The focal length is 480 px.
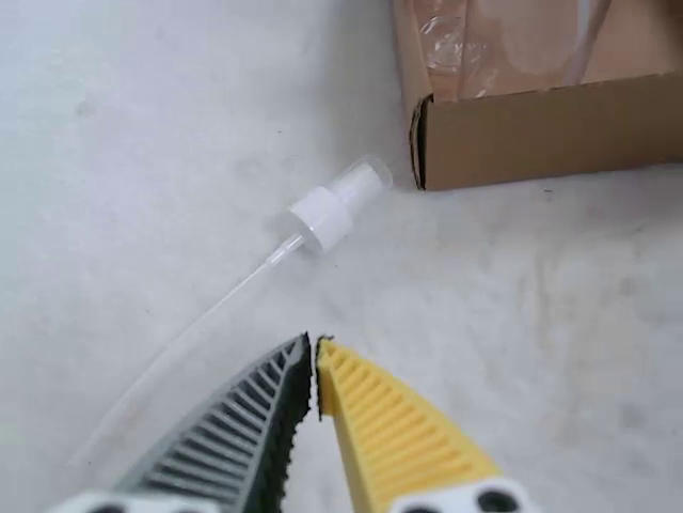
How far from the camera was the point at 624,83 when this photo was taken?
157 millimetres

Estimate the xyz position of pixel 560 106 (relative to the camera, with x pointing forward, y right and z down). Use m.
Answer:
(0.164, 0.074, -0.051)

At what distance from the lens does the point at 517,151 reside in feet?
0.603

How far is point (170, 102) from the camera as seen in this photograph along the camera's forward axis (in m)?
0.243

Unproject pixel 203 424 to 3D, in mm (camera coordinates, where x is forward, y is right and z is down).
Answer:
(93, -27, 32)

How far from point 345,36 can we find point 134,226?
142mm

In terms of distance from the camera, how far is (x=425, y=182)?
19.6 cm

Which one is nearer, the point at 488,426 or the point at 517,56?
the point at 488,426

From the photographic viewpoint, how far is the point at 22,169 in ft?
0.763

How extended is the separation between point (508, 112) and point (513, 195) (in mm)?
42

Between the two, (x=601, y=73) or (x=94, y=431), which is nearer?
(x=94, y=431)

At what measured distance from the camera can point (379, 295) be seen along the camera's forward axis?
18.5 cm

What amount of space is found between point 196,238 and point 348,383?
11.9cm

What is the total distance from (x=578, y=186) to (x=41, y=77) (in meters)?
0.277

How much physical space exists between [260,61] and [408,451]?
0.711ft

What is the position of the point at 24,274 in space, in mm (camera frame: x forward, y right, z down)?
(206, -136, 7)

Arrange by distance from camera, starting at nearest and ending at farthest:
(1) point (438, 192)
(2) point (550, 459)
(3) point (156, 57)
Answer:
(2) point (550, 459) → (1) point (438, 192) → (3) point (156, 57)

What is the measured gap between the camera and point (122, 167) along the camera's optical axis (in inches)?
8.92

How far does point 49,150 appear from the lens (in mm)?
237

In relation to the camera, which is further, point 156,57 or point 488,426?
point 156,57

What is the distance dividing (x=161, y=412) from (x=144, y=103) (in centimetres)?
15.5

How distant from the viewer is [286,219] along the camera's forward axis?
204mm

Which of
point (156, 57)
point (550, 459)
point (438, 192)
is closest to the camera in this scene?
point (550, 459)
